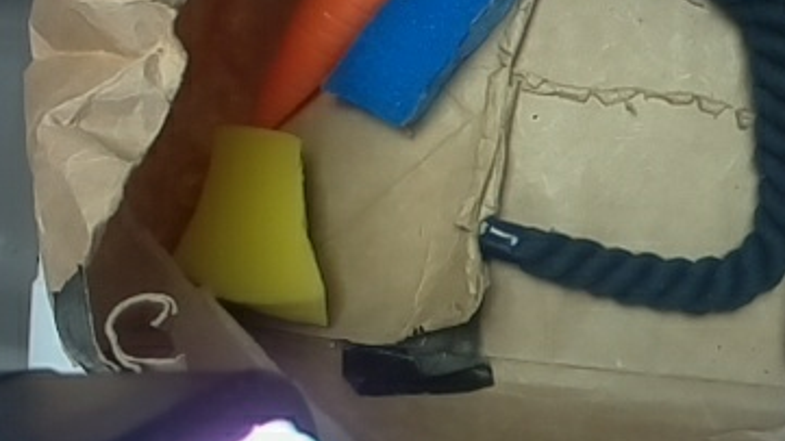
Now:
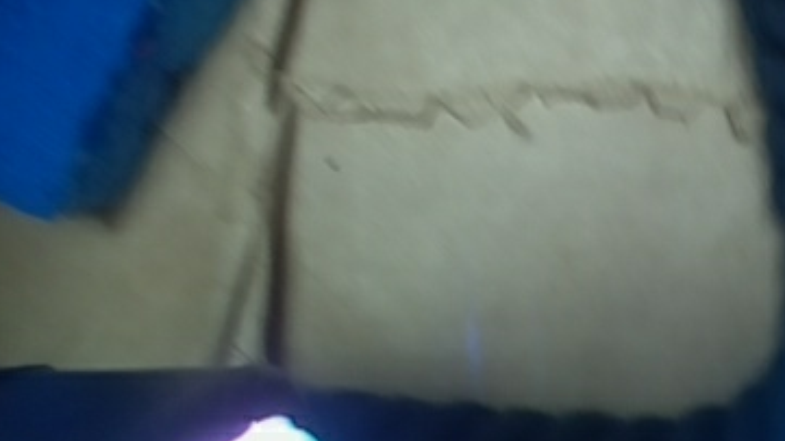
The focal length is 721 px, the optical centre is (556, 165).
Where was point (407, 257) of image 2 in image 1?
[567, 167]
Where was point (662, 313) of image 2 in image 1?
[692, 209]
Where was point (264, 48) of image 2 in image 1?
[508, 53]
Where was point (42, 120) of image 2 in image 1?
[407, 76]
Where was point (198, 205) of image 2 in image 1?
[461, 129]
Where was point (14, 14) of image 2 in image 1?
[399, 22]
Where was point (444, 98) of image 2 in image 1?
[594, 90]
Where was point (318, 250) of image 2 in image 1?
[521, 159]
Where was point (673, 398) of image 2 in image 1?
[693, 252]
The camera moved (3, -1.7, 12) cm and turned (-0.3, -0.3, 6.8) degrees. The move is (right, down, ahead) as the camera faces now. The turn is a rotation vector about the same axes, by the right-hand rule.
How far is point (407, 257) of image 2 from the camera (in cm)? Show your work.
Match in image 1: (567, 167)
Lens distortion: small
Without the rotation = (567, 167) rotated by (0.3, 0.3, -6.8) degrees = (571, 162)
Disparity in x = 571 - 407 = 164 px
Pixels from centre = 571 - 556 = 15 px
Depth = (focal length * move right - pixels from centre * move ahead) / disparity = (721 * 3 - 15 * 12) / 164 = (2163 - 180) / 164 = 1983 / 164 = 12.1 cm
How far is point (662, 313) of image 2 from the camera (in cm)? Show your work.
Match in image 1: (692, 209)
Lens distortion: small
Without the rotation = (692, 209) rotated by (0.3, 0.3, -6.8) degrees = (700, 189)
Disparity in y = 189 - 313 = -124 px
Pixels from centre = 189 - 165 = 24 px
Depth = (focal length * move down - pixels from centre * move ahead) / disparity = (721 * (-1.7) - 24 * 12) / (-124) = (-1225.7 - 288) / (-124) = -1513.7 / (-124) = 12.2 cm
